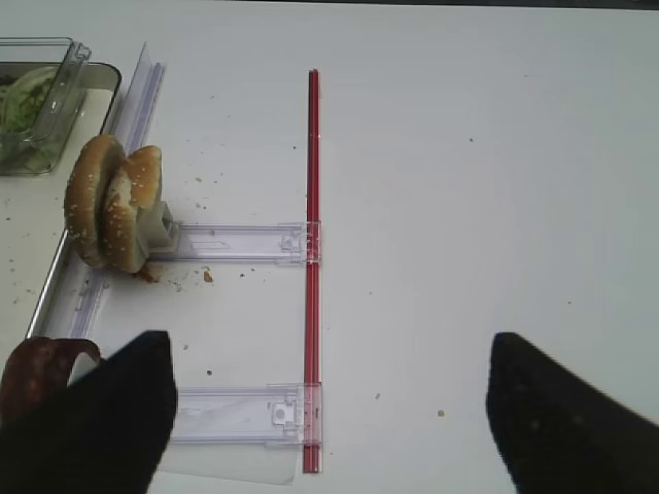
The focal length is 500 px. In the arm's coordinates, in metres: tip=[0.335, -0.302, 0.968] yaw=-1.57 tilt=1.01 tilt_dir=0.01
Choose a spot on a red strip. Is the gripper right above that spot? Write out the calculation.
Red strip: pixel (312, 324)
Going straight down, the gripper lands: below the image
Error right in the image ≈ -0.015 m
Error up in the image ≈ 0.118 m
Image right, in the arm's axes = (cos(yaw), sin(yaw)) = (cos(-1.57), sin(-1.57)) = (0.001, -1.000)
Image up, in the arm's axes = (-sin(yaw), cos(yaw)) = (1.000, 0.001)
Move = error right × image right + error up × image up = -0.015 × (0.001, -1.000) + 0.118 × (1.000, 0.001) = (0.118, 0.015) m
Target = tip + move = (0.335, -0.302) + (0.118, 0.015) = (0.453, -0.287) m
Length of the move = √(0.118² + 0.015²) = 0.119 m
Lined up (within 0.02 m)? 0.119 ≥ 0.02, so no
